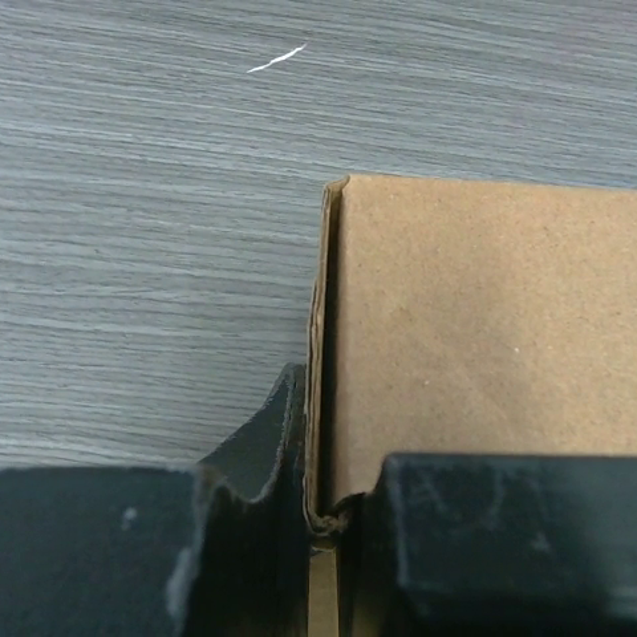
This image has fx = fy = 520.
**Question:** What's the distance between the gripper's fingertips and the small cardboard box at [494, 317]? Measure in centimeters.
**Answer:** The Euclidean distance from the gripper fingertips to the small cardboard box at [494, 317] is 8.2 centimeters.

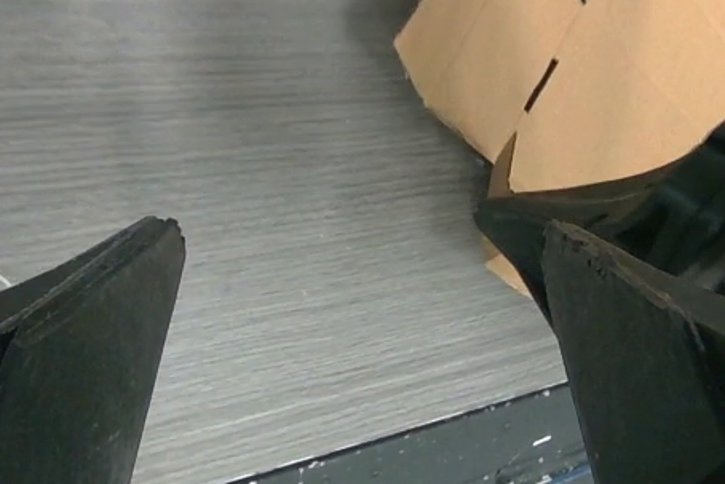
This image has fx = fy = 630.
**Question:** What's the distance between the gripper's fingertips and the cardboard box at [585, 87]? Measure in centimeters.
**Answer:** The Euclidean distance from the gripper fingertips to the cardboard box at [585, 87] is 20.6 centimeters.

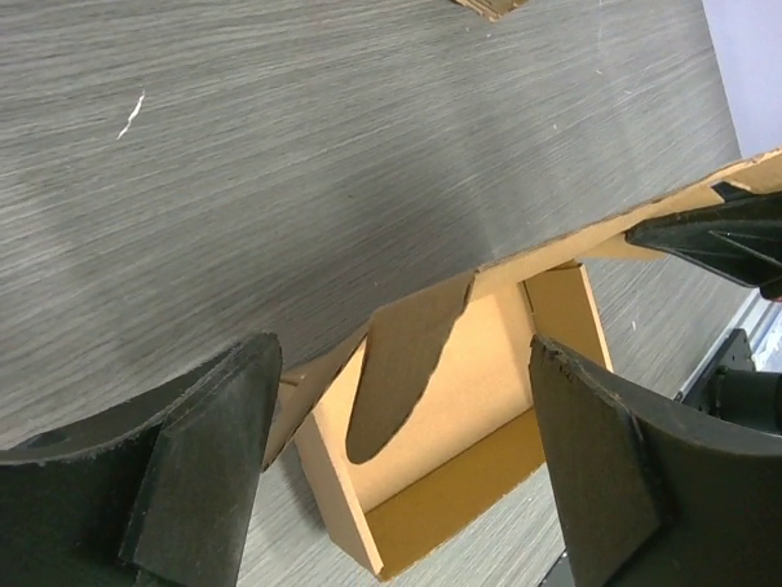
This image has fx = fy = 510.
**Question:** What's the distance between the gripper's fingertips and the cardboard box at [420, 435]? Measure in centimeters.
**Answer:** The Euclidean distance from the gripper fingertips to the cardboard box at [420, 435] is 16.4 centimeters.

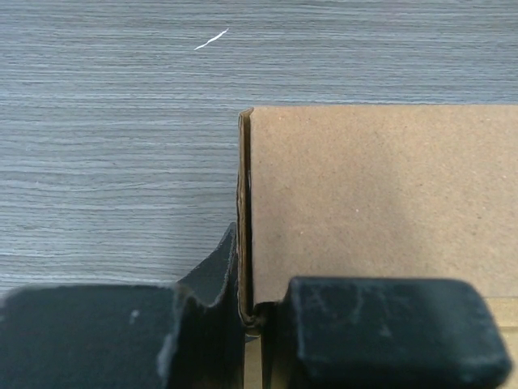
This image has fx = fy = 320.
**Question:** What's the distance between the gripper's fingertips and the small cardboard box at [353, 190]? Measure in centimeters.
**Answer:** The Euclidean distance from the gripper fingertips to the small cardboard box at [353, 190] is 8.9 centimeters.

